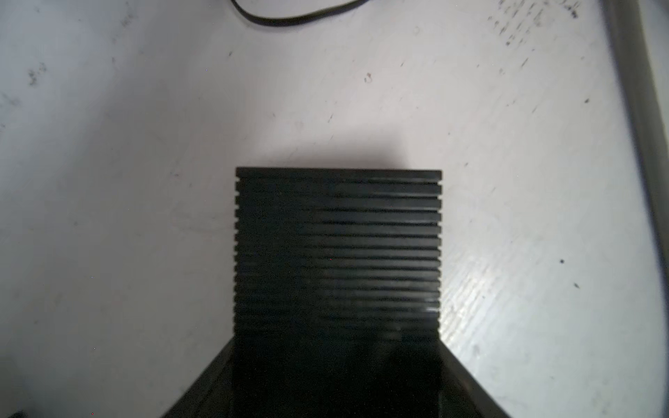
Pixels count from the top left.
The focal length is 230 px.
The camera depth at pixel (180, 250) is 10.3 centimetres.
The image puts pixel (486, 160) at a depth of 9.6 centimetres.
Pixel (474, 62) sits 9.7 centimetres from the camera.
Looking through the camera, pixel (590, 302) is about 9.2 centimetres away.
